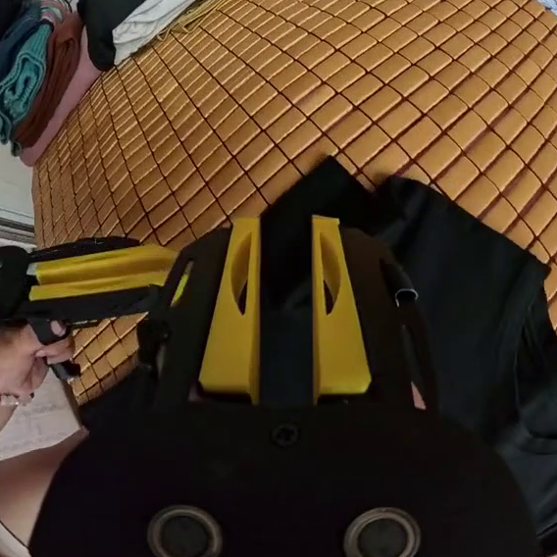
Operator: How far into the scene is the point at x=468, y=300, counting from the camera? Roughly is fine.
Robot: Around 17 centimeters.
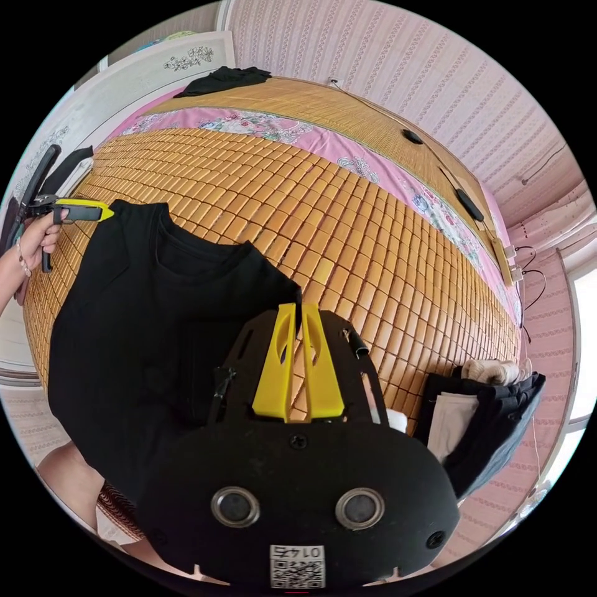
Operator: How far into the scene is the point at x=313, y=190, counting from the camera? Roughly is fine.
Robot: Around 26 centimeters.
